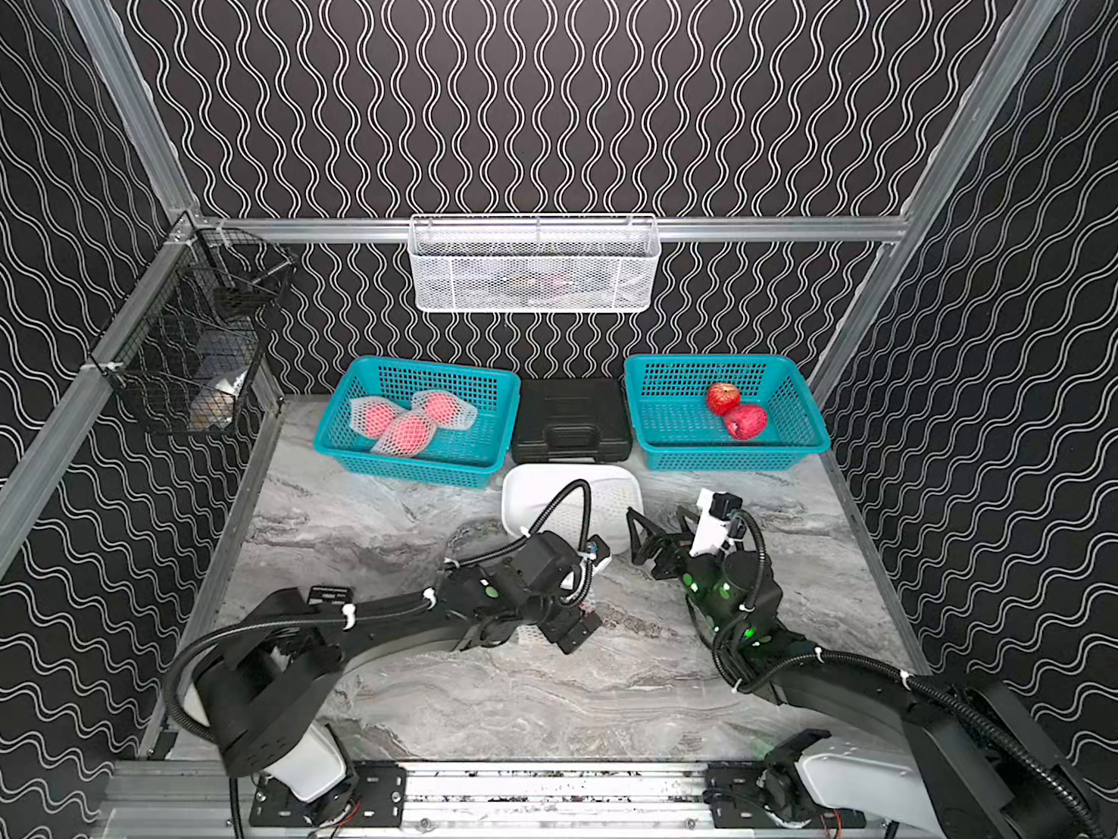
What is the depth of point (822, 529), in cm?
102.5
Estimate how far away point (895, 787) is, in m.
0.521
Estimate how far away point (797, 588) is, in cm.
96.7
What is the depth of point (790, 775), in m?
0.662
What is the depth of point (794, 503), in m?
1.066
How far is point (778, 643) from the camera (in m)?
0.660
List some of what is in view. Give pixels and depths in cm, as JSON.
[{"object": "netted apple", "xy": [370, 414], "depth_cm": 109.9}, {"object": "metal base rail", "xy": [729, 813], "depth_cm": 74.5}, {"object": "black plastic tool case", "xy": [559, 421], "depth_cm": 111.4}]
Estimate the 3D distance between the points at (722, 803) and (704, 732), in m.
0.090
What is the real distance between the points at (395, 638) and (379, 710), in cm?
40.3
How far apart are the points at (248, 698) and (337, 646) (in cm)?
7.8
